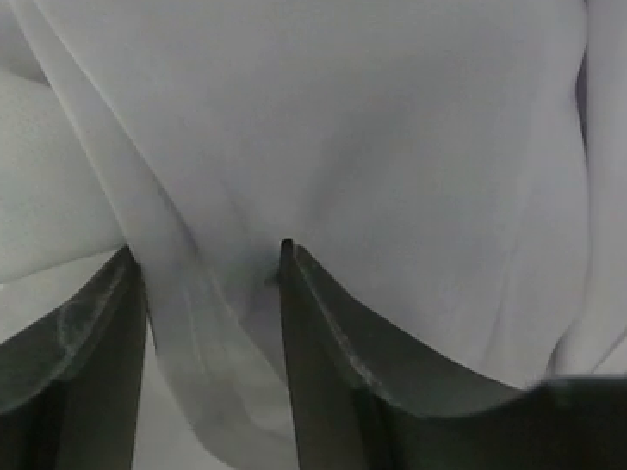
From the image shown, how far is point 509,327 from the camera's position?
0.690 ft

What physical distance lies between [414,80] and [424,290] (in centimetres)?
6.0

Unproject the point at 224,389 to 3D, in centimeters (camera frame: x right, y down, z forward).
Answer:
(-2.4, 4.1, 18.4)

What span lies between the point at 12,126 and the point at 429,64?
9.8 cm

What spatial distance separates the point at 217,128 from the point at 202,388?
0.231ft

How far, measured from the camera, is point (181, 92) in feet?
0.479

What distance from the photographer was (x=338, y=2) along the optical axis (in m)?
0.150

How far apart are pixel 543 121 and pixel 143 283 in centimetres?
11.2

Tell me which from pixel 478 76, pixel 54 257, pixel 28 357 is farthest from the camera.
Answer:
pixel 478 76

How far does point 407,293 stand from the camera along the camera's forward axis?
0.193 metres

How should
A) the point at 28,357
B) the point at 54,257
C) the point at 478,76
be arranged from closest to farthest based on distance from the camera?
the point at 28,357 → the point at 54,257 → the point at 478,76

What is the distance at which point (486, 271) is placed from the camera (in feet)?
0.649

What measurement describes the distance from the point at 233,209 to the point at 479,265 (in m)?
0.075

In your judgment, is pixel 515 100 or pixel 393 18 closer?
pixel 393 18

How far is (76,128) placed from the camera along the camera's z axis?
0.138 meters

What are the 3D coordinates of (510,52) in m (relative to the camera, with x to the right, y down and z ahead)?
(0.048, -0.045, 0.169)

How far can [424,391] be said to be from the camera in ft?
0.251

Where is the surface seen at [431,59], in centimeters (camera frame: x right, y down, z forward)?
(2.8, -4.2, 16.4)

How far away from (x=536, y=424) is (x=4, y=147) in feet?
0.407

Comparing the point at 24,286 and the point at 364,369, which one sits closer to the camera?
the point at 364,369

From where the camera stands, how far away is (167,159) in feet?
0.487

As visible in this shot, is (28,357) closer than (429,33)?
Yes

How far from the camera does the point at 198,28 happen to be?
5.61 inches
